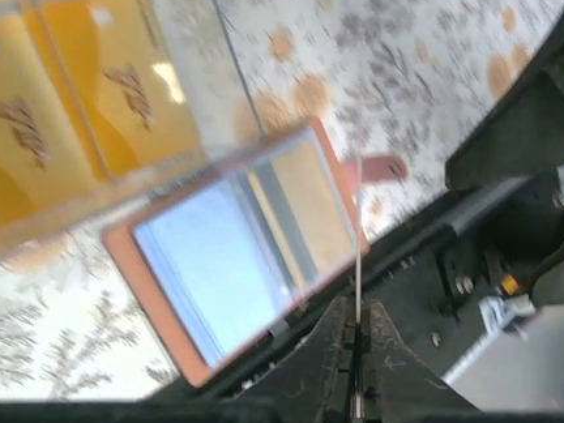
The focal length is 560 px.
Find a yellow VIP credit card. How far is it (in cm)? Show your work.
Position in the image: (94, 30)
Edge pixels: (63, 97), (169, 58)
Size in pixels = √((169 − 63)² + (97 − 58)²) = 113 px
Physical size ≈ 5.8 cm
Distance from the camera = focal length × physical size ÷ size in pixels = 560 × 5.8 ÷ 113 = 28.7 cm
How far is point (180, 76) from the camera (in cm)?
31.1
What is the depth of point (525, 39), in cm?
54.0
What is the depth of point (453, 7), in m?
0.46
